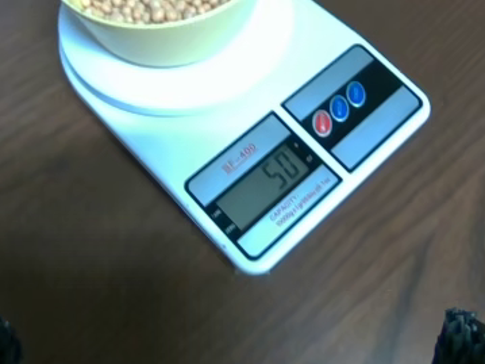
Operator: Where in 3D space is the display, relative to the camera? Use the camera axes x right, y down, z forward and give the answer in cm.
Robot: (2.6, -0.8, 23.5)
